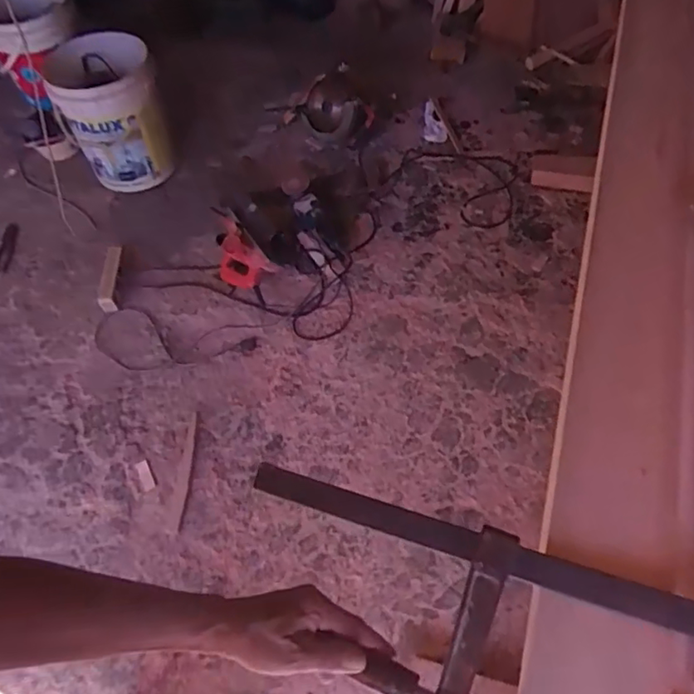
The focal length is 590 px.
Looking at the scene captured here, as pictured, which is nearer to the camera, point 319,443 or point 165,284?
point 319,443

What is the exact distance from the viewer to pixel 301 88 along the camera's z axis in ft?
7.372

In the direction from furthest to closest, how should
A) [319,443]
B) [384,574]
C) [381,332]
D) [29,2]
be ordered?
[29,2]
[381,332]
[319,443]
[384,574]

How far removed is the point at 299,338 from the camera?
1.558 m

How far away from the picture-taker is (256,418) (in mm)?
1446

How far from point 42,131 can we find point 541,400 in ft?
5.348

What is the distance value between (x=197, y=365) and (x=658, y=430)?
1.165 metres

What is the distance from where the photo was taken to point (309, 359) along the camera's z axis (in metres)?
1.517

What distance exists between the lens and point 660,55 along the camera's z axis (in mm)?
1037

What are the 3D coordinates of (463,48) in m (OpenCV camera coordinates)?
(0.415, -1.062, 2.096)

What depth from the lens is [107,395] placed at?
148.8 cm

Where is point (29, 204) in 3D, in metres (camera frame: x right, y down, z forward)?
(-0.965, -0.433, 1.791)

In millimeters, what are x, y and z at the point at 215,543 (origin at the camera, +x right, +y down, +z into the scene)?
(-288, 430, 1291)

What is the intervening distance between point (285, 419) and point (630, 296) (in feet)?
3.003

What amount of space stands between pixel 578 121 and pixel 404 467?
4.541 feet

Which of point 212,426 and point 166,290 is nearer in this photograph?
point 212,426

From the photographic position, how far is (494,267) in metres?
1.661

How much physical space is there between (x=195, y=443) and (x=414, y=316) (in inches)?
25.76

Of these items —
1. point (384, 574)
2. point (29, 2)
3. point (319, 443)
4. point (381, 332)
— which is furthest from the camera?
point (29, 2)

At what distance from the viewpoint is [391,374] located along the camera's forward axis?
4.913 feet

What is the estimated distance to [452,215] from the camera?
69.18 inches

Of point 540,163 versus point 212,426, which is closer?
point 212,426

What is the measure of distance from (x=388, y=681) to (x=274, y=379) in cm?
103.4
